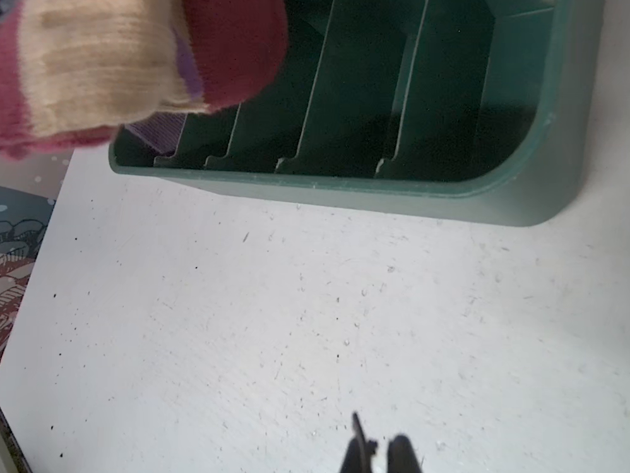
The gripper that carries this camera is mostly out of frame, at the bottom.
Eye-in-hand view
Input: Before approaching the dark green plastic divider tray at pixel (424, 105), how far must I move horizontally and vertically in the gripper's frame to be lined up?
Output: 0.9 inches to the right, then 1.7 inches up
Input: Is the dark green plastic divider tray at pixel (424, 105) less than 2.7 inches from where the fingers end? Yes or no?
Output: no
